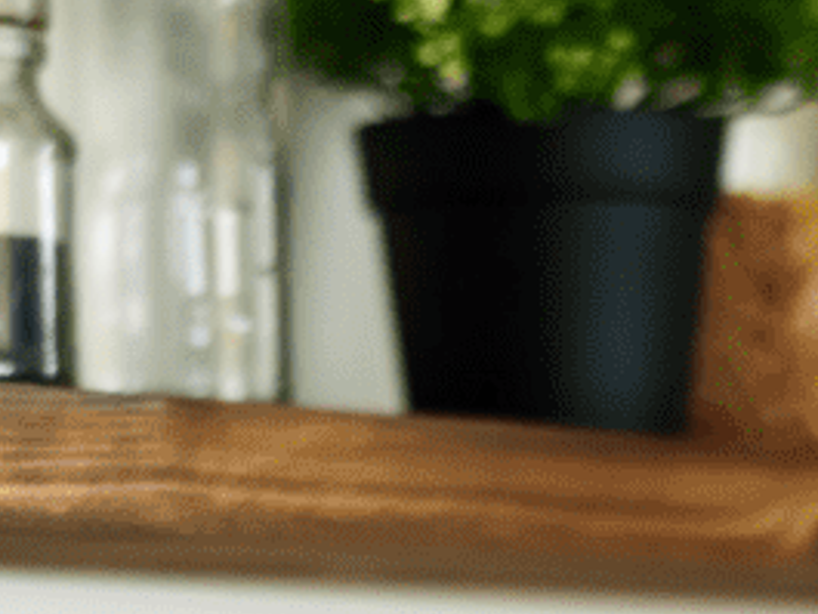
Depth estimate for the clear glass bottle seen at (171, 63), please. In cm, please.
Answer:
183
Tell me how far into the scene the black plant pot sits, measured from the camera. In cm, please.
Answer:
183
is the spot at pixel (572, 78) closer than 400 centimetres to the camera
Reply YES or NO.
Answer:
YES
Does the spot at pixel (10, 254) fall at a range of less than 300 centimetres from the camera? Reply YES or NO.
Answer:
YES
